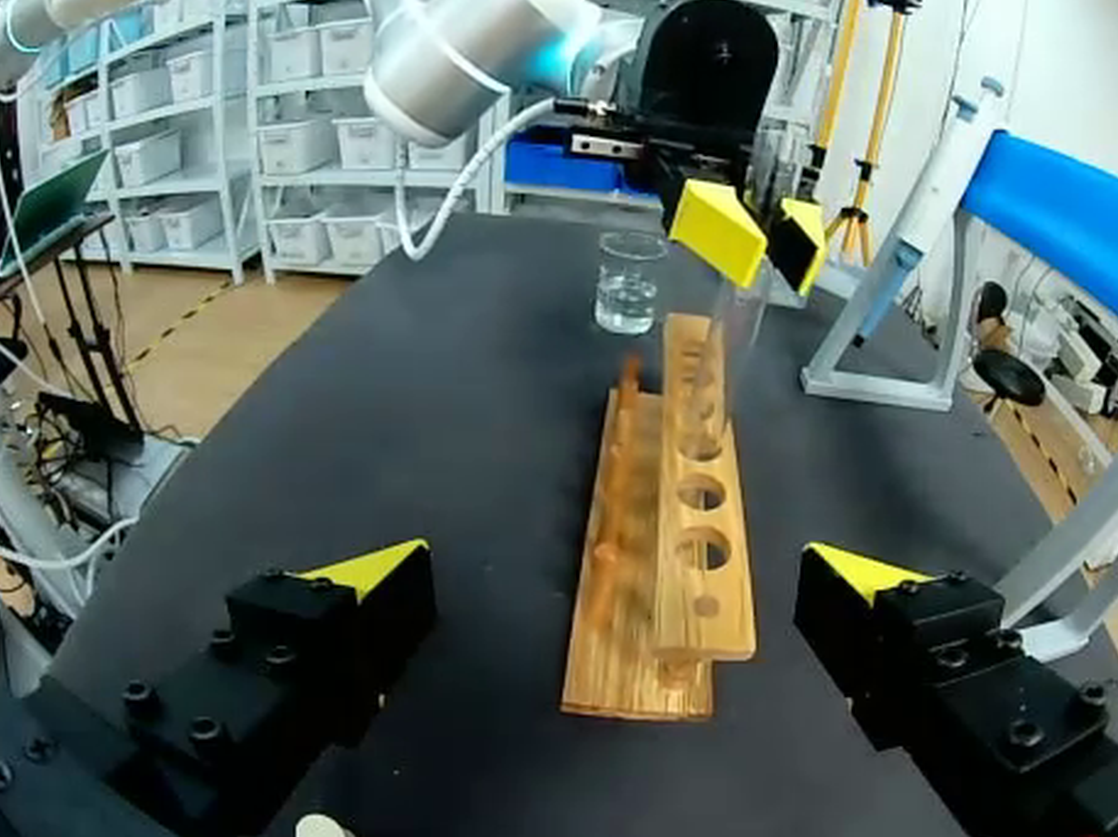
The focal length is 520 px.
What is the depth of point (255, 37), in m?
1.47
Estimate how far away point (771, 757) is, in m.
0.18
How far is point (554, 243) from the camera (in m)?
0.68
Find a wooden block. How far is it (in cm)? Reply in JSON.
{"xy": [703, 622], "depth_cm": 16.1}
